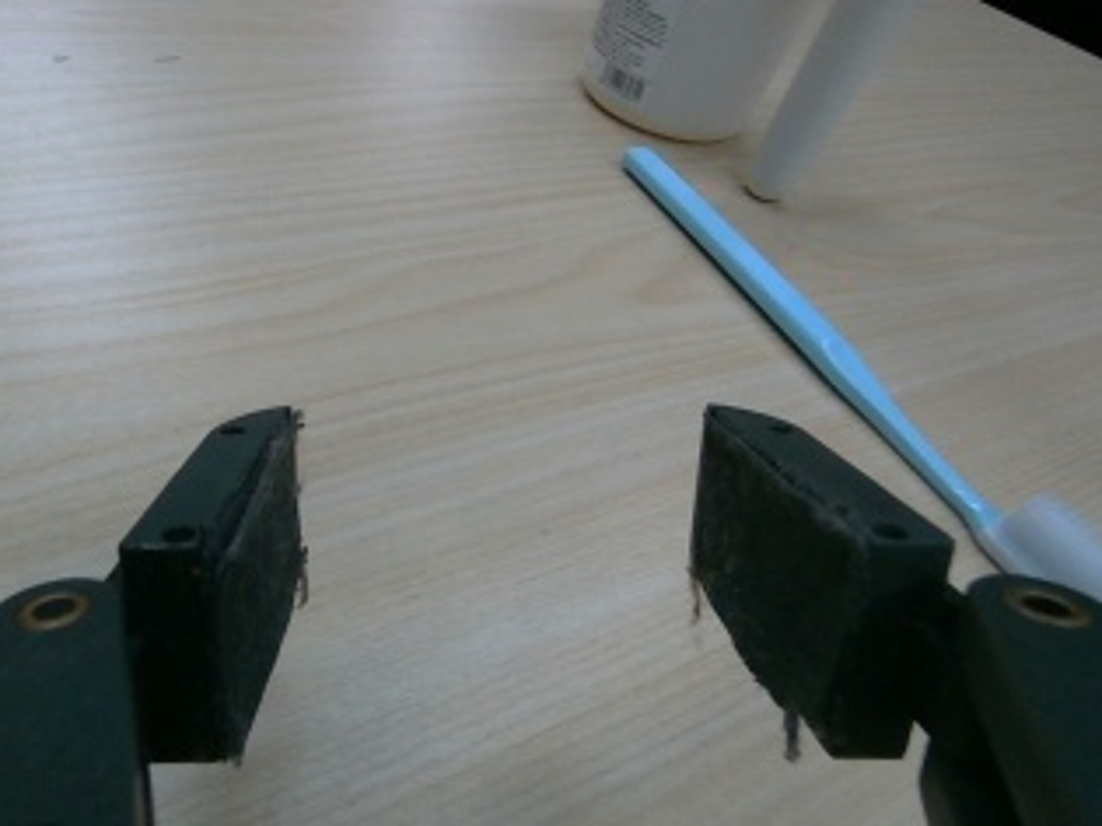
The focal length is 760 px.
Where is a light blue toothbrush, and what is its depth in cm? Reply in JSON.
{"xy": [1040, 540], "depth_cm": 17.2}
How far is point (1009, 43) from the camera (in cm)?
49.7
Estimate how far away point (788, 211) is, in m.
0.27
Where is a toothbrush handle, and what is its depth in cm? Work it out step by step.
Pixel: (743, 260)
Endpoints: (632, 147), (991, 520)
Size in pixels = √((991 − 632)² + (520 − 147)²) = 518 px
True size ≈ 15.5 cm
Depth = focal length × true size ÷ size in pixels = 760 × 15.5 ÷ 518 = 22.7 cm
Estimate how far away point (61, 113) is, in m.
0.22
